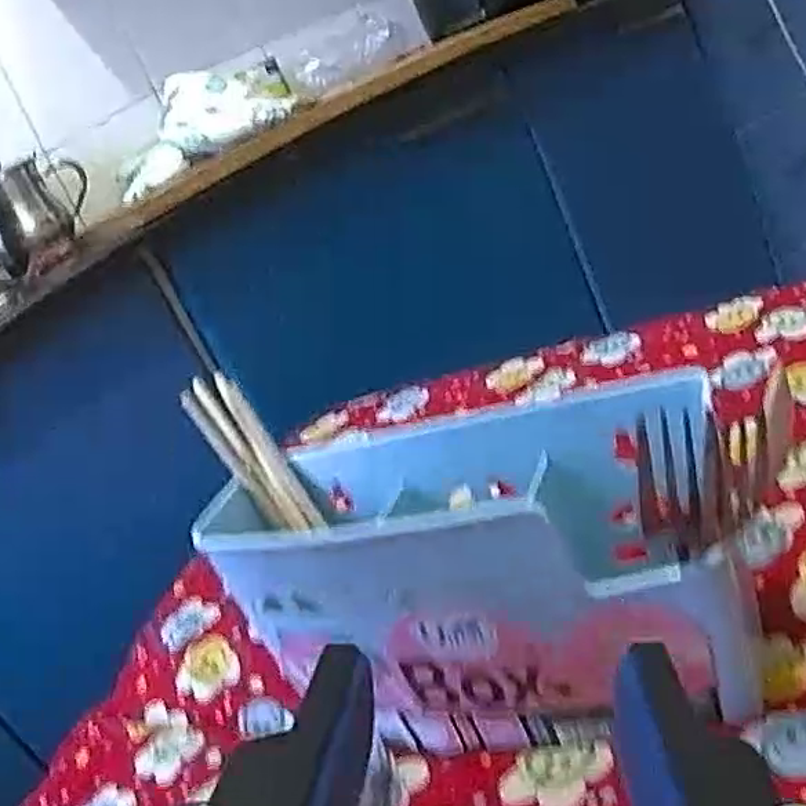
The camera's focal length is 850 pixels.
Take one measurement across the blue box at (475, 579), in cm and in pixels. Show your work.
Real span ≈ 12.5 cm
Opposite edges: (446, 419), (506, 746)
Span in the image = √((506 - 446)² + (746 - 419)²) = 332 px
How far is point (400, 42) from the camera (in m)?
1.084
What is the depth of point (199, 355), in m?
0.772
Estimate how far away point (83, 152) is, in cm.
109.9
